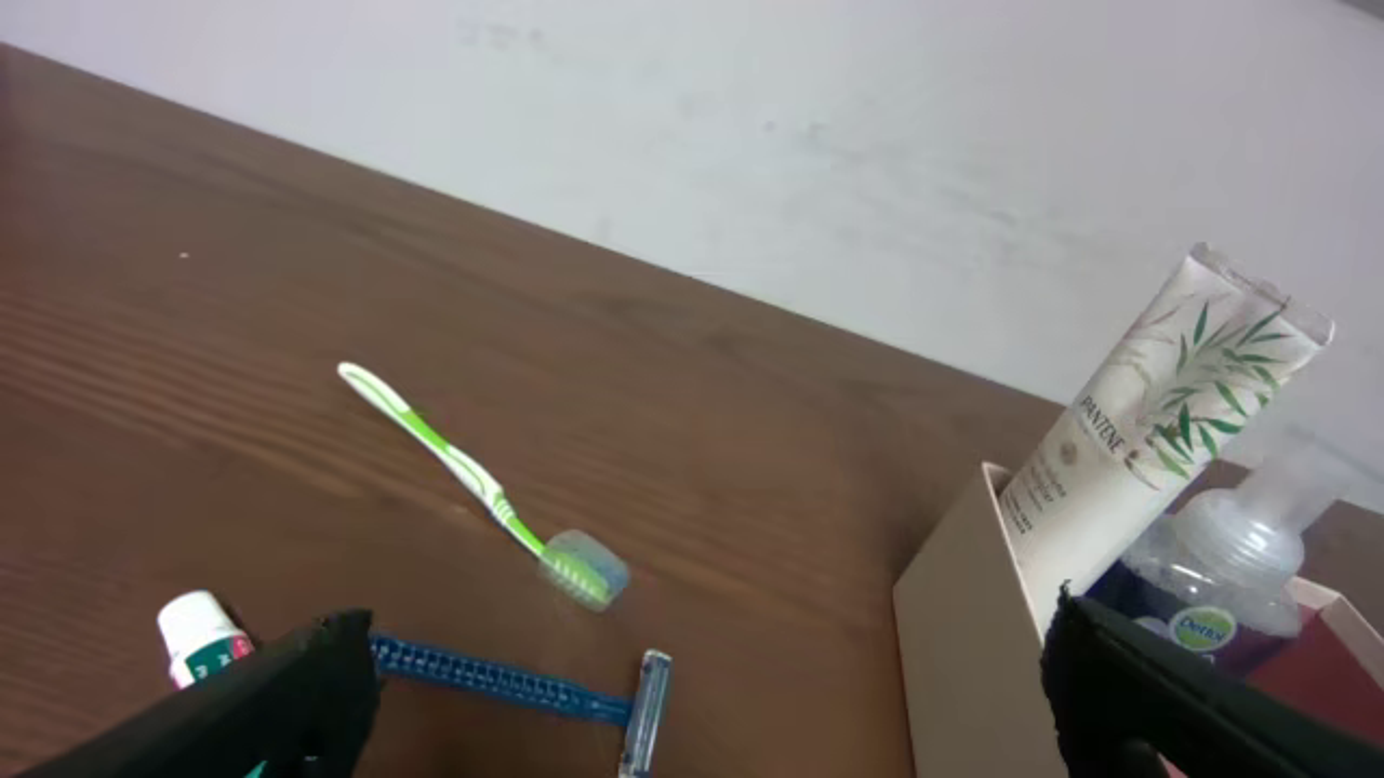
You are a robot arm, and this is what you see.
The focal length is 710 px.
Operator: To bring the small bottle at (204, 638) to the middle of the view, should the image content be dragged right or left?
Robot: right
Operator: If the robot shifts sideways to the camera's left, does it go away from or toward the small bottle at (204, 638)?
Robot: toward
